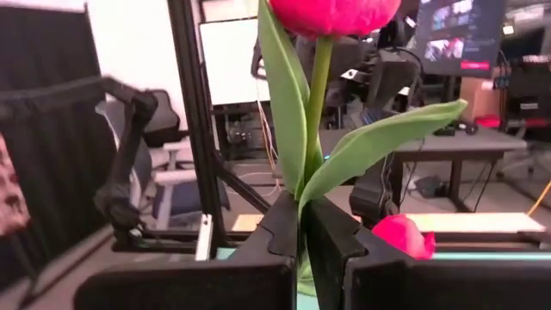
How far does the camera sit from the point at (75, 62)? A rough figure will do. Don't use digits.

two hundred four centimetres

How far does the camera sit from the point at (36, 269)? A rough figure will do. Don't use digits.

one hundred ninety-three centimetres

How far does the camera sit from the point at (42, 200)? A rough figure will do. Don't use digits.

one hundred ninety-six centimetres

How far does the camera sit from the point at (15, 180)? A rough figure will do. Don't use digits.

one hundred eighty centimetres

How far does the camera sit from the point at (244, 16)? A rough figure will do. Don't use digits.

three hundred eight centimetres

How far does the camera sit from the point at (225, 129)? A rough figure will do. Don't use digits.

three hundred sixty-six centimetres

